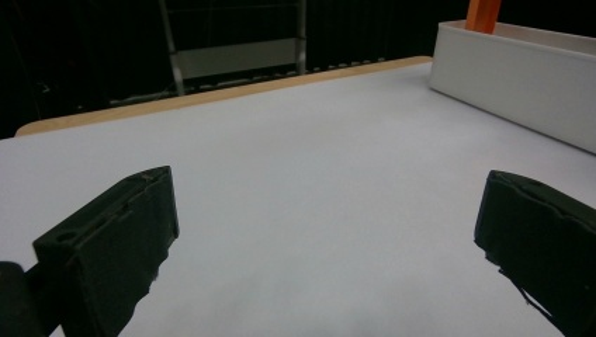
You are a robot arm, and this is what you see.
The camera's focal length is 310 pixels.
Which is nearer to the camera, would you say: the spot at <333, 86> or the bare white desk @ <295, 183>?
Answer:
the bare white desk @ <295, 183>
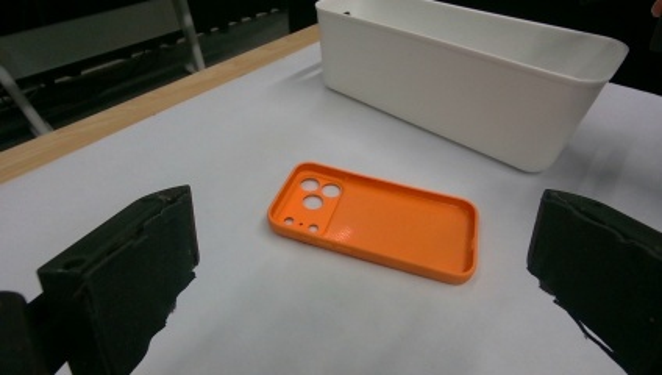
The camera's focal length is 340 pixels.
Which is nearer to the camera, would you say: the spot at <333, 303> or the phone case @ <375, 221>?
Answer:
the spot at <333, 303>
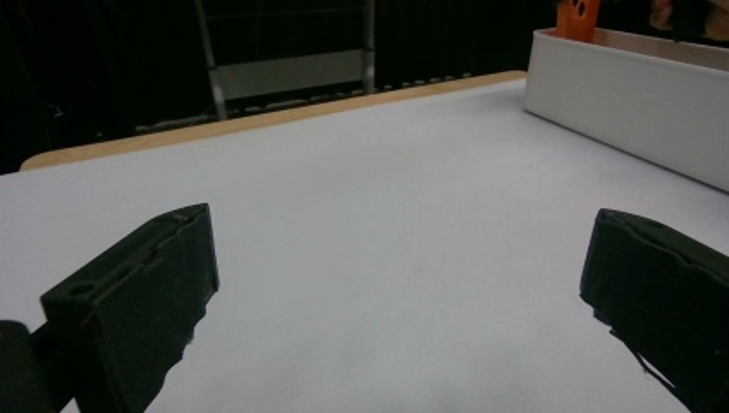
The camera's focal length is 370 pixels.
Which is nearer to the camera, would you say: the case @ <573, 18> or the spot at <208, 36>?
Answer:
the case @ <573, 18>
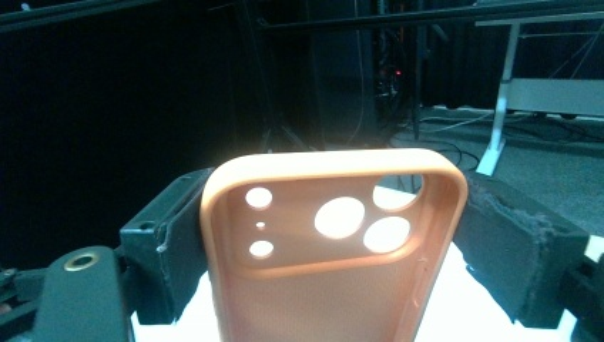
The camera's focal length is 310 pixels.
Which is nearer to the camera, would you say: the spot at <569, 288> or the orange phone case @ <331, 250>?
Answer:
the spot at <569, 288>
